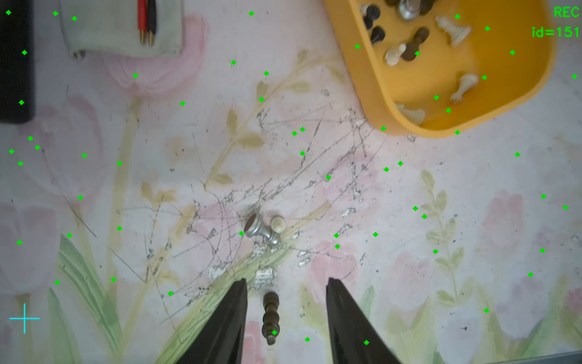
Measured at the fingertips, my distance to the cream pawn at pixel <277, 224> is thirteen centimetres.
